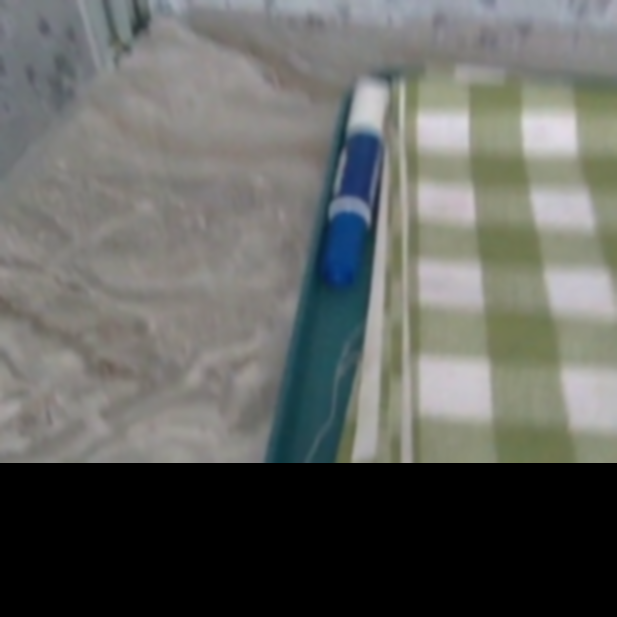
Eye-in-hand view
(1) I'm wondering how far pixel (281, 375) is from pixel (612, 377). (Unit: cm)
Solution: 12 cm
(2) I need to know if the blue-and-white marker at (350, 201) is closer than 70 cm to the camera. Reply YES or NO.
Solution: YES
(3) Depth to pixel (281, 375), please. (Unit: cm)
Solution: 25 cm
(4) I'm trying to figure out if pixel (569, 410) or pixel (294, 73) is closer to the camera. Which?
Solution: Pixel (569, 410)
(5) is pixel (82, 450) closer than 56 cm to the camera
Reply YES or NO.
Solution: YES
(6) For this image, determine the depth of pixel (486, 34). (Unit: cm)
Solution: 43 cm
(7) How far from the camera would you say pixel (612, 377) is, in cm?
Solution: 24 cm
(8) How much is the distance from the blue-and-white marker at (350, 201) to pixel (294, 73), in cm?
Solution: 14 cm
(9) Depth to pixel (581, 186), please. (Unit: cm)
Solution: 31 cm
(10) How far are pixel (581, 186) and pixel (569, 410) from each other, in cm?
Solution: 12 cm
